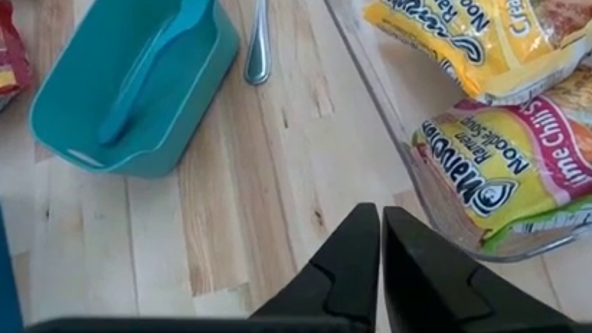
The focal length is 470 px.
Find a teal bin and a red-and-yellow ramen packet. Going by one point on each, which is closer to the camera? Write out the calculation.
Teal bin: pixel (137, 5), depth ≈ 37.5 cm
Red-and-yellow ramen packet: pixel (543, 165), depth ≈ 20.2 cm
Compare the depths: 20.2 < 37.5
Closer to the camera: red-and-yellow ramen packet
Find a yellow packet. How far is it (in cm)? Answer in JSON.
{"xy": [520, 7], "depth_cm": 23.6}
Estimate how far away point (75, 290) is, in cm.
35.1
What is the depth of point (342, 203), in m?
0.315
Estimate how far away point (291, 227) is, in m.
0.321
